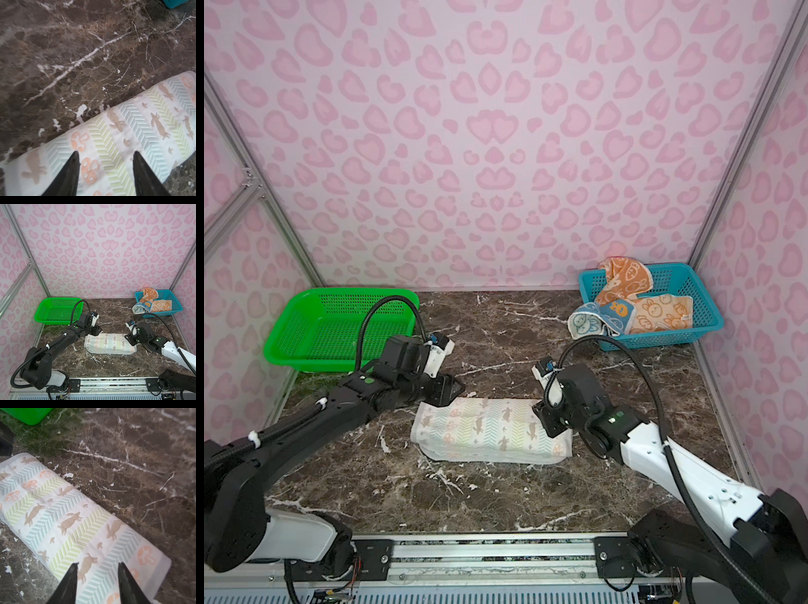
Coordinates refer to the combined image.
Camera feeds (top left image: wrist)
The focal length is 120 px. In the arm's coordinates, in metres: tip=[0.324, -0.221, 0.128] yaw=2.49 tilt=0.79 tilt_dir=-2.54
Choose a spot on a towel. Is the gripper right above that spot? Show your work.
Towel: pixel (141, 124)
Spot straight below the gripper: (85, 143)
Offset right in the image ≈ 0.092 m
Offset up in the image ≈ 0.026 m
Image right, in the arm's axes = (cos(yaw), sin(yaw)) = (cos(2.49), sin(2.49)) = (-0.795, 0.606)
Image up, in the arm's axes = (-sin(yaw), cos(yaw)) = (-0.606, -0.795)
Move = offset right × image right + offset up × image up = 0.092 × (-0.795, 0.606) + 0.026 × (-0.606, -0.795) = (-0.089, 0.035) m
Target = tip + move = (0.324, -0.221) + (-0.089, 0.035) = (0.235, -0.186) m
Distance to move = √((-0.089)² + 0.035²) = 0.096 m
Lined up (within 0.02 m)? 0.096 ≥ 0.02, so no
